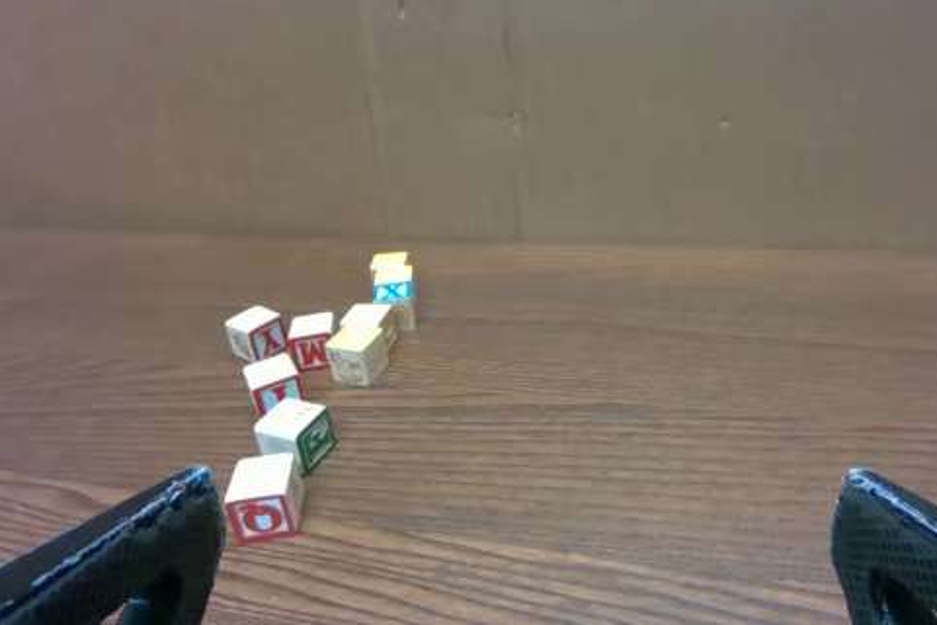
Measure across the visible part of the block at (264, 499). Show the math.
True span ≈ 4.0 cm
Edges: (257, 458), (271, 537)
Apparent span = sqrt((271 - 257)^2 + (537 - 458)^2) = 80 px
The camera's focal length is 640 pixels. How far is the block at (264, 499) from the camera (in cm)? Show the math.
Distance = focal length * true span / apparent span = 640 * 4.0 / 80 = 32.0 cm
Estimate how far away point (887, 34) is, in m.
0.491
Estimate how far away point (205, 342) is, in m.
0.510
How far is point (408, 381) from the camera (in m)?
0.442
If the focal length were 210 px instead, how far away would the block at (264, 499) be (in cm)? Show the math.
Distance = focal length * true span / apparent span = 210 * 4.0 / 80 = 10.5 cm
